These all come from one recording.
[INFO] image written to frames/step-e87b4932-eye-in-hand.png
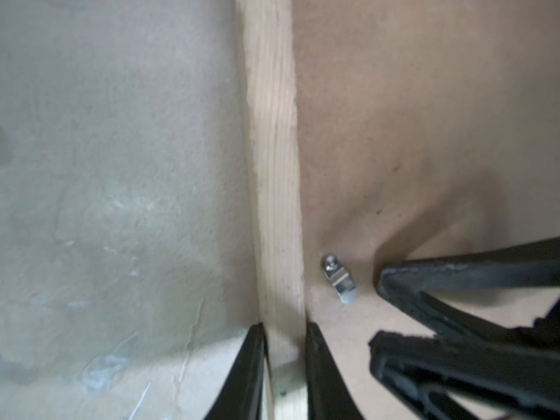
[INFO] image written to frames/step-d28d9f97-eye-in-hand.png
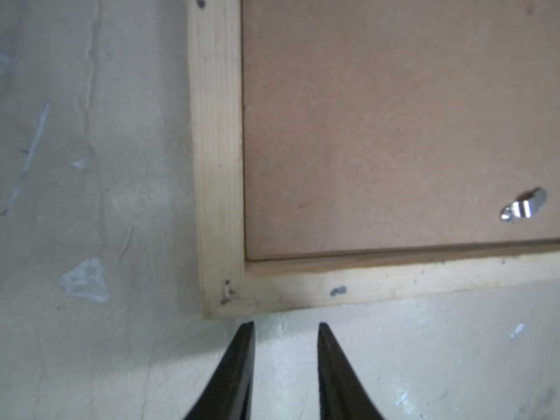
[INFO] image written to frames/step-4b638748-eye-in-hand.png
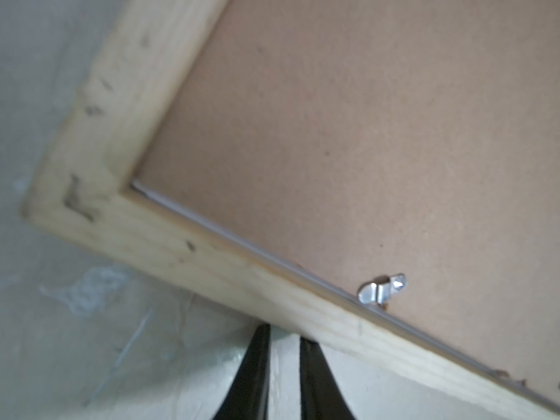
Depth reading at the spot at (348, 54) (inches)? 2.9
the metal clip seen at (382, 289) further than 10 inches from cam no
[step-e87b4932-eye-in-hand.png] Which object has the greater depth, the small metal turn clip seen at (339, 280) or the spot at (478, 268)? small metal turn clip seen at (339, 280)
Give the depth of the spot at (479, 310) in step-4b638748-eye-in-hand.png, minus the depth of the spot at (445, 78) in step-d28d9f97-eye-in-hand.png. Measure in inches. 1.1
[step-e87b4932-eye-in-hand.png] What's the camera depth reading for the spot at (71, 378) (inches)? 3.6
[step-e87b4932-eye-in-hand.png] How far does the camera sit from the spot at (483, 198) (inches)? 4.5
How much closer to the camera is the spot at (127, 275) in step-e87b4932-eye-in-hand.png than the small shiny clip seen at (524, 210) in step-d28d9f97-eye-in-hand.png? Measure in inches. 1.1
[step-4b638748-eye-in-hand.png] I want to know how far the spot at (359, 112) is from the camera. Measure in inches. 3.1
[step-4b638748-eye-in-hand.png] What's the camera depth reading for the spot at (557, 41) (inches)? 3.8
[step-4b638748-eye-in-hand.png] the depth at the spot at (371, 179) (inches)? 3.4
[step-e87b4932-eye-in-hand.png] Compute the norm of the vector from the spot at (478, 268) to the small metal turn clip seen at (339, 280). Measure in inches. 2.0
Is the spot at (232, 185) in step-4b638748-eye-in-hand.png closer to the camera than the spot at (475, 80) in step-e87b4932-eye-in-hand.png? yes
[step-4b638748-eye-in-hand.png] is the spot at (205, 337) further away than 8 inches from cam no
